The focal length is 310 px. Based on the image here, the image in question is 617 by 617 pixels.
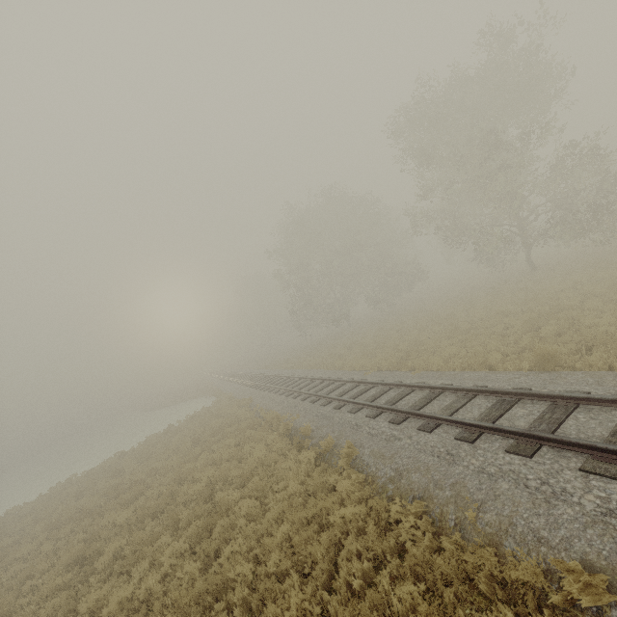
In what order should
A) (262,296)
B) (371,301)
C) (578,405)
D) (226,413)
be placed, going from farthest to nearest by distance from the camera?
1. (262,296)
2. (371,301)
3. (226,413)
4. (578,405)

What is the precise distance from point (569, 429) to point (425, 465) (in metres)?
2.85

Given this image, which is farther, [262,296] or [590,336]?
[262,296]

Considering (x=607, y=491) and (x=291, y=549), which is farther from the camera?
(x=291, y=549)

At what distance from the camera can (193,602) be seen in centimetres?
585

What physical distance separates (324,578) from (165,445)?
59.0ft

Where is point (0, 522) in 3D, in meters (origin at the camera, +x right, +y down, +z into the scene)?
(-18.49, 12.82, 18.52)

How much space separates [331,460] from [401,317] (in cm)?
2278

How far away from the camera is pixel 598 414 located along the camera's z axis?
6.00 meters

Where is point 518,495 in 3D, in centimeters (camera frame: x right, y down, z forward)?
(353, 314, 519)

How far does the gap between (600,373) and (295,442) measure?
31.4ft

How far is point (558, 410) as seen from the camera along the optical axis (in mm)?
6520

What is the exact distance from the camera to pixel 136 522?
35.9ft

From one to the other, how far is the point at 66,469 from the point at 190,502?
109ft

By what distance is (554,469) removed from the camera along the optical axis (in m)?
5.17

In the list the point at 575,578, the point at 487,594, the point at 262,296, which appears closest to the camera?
the point at 575,578

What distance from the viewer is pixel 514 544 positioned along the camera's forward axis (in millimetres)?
4578

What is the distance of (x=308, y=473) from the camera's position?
31.2 ft

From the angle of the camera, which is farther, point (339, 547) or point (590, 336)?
point (590, 336)

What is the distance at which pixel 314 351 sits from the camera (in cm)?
3381
